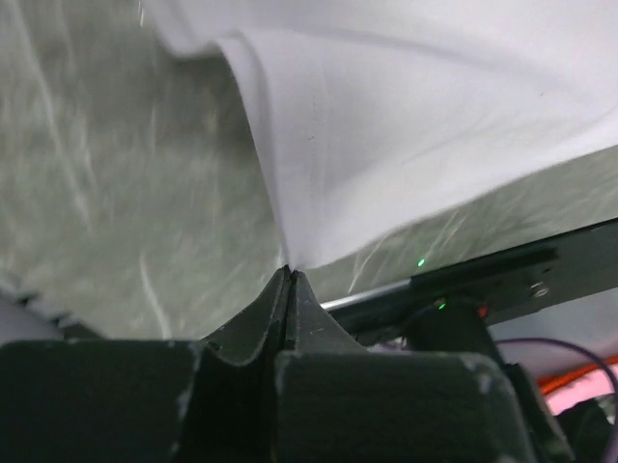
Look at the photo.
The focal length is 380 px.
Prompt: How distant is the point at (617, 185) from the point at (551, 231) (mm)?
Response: 49 millimeters

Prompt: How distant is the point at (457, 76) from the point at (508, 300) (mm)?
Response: 237 millimeters

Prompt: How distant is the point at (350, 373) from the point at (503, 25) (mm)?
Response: 167 millimeters

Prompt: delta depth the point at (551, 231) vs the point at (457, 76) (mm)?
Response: 117 millimeters

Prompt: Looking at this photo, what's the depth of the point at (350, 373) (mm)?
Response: 32 millimeters

